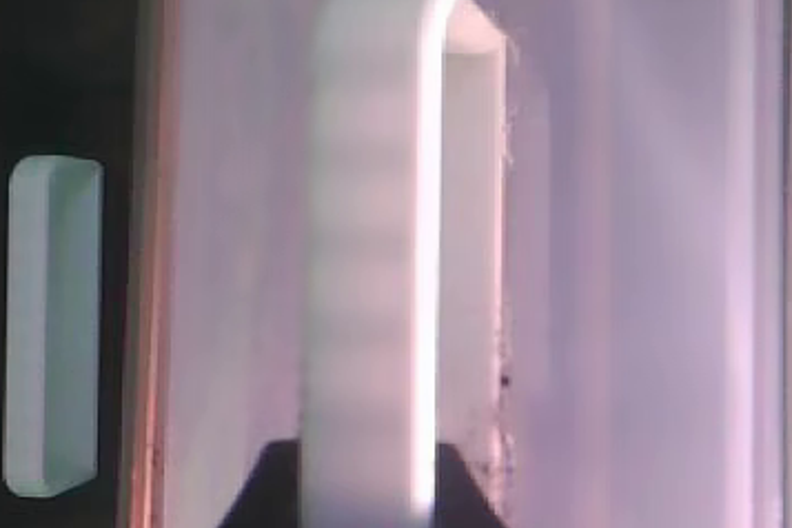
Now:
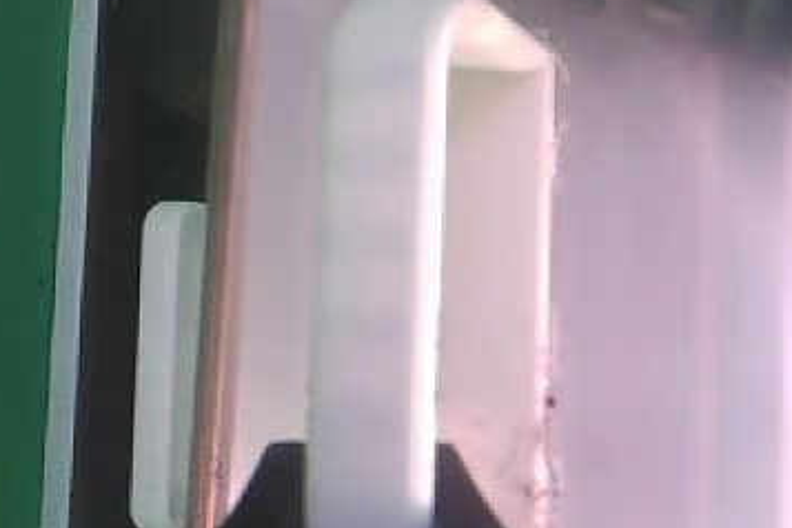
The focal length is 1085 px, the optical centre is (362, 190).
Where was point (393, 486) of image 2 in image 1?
moved
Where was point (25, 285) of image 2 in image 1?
out of view
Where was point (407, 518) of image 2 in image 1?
moved
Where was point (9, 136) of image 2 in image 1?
out of view
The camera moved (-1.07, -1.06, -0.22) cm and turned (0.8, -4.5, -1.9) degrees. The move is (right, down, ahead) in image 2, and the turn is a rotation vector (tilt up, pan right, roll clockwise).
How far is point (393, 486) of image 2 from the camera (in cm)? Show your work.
Same point in image 1: it moved, so can't triangulate
Depth ≈ 9.3 cm
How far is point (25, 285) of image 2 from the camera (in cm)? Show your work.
Same point in image 1: out of view, so can't triangulate
Depth ≈ 36.5 cm
